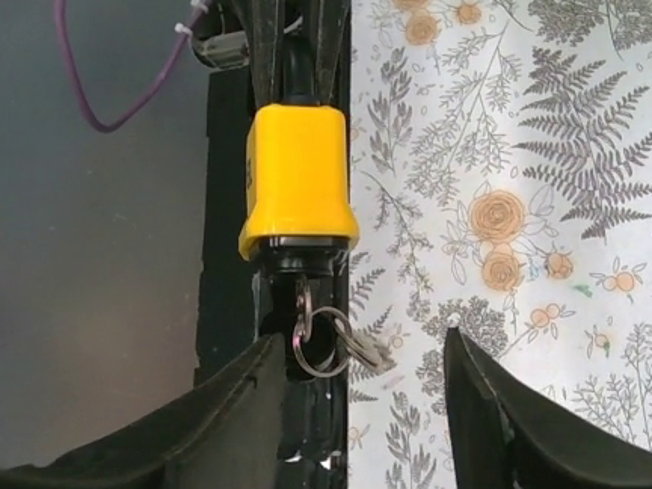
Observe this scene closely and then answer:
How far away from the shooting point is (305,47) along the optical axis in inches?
6.44

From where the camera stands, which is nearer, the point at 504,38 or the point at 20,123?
the point at 504,38

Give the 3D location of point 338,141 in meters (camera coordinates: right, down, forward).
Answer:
(0.003, -0.026, 0.149)

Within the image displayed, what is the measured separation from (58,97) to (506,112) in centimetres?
45.6

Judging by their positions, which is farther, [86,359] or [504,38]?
[86,359]

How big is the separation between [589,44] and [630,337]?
21.9 centimetres

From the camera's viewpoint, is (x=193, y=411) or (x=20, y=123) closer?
(x=193, y=411)

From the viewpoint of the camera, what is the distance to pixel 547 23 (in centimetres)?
45.0

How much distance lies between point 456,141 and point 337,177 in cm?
32.7

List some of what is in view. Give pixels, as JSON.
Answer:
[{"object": "key ring", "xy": [328, 343]}]

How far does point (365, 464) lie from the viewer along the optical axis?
41.3 cm

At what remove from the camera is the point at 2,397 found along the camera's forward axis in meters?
0.559

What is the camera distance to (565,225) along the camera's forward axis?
0.405m

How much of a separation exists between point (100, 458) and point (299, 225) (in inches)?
3.08

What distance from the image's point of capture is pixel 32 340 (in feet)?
1.847

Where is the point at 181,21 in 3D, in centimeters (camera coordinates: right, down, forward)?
(-13.9, -21.5, 59.5)

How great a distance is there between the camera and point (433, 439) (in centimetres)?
40.0

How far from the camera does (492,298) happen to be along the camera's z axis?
0.411 metres
